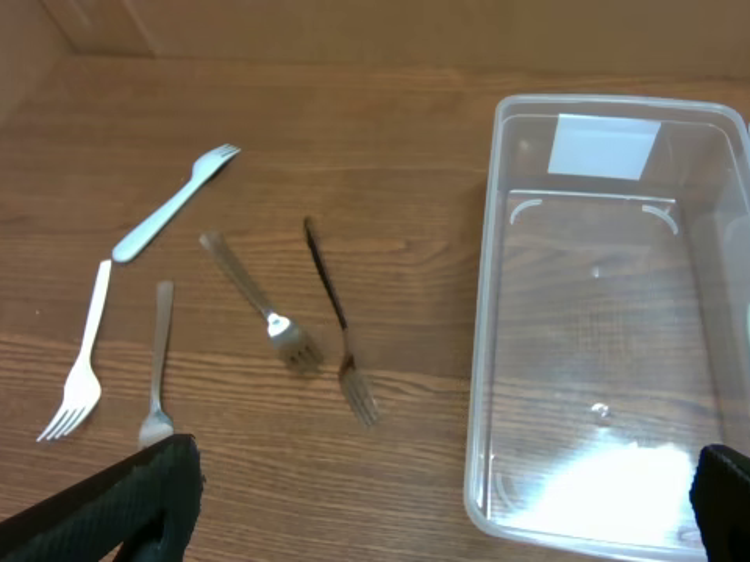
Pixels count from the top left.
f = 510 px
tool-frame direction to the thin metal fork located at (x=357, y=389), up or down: down
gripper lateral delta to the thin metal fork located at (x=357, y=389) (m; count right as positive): -0.068
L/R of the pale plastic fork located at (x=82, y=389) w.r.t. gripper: left
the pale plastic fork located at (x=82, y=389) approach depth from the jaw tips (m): 0.232
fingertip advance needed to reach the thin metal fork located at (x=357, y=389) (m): 0.231
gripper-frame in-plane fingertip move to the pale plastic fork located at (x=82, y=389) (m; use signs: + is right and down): -0.277, 0.166
